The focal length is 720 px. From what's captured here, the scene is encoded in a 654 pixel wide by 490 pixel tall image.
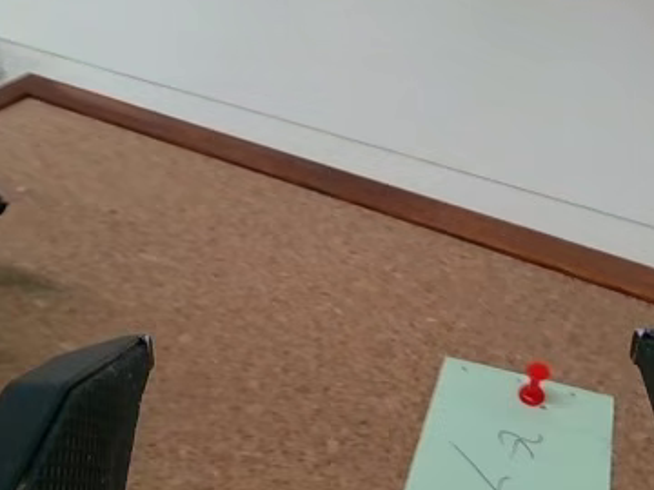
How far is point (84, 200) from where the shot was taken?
28.5 centimetres

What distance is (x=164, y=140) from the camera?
1.073 ft

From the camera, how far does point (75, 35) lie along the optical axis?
45.5cm

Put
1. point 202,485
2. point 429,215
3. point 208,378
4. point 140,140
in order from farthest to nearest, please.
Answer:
point 140,140
point 429,215
point 208,378
point 202,485

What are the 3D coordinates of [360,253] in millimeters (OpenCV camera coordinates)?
(12, 3, 261)

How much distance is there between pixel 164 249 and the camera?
26.0 centimetres

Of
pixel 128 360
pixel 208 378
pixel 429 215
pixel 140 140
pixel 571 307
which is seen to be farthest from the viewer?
pixel 140 140

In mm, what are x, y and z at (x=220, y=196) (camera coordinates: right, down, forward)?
(-43, -19, 289)

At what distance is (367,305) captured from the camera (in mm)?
237

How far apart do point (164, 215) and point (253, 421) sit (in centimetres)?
11.1

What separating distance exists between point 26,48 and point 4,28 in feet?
0.130

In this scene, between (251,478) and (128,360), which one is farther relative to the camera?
(251,478)

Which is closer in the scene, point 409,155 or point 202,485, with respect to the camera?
point 202,485

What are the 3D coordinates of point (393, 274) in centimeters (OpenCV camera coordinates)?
(2.3, 1.1, 25.1)

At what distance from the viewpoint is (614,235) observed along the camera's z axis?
0.293 m

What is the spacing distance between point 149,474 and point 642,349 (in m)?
0.129

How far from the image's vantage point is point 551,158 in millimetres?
341

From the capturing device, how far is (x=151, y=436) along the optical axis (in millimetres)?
190

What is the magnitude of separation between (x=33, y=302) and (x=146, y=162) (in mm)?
96

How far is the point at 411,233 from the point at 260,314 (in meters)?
0.072

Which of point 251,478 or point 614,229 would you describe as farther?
point 614,229

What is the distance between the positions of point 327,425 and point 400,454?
0.022 meters

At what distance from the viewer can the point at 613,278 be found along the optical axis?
250mm
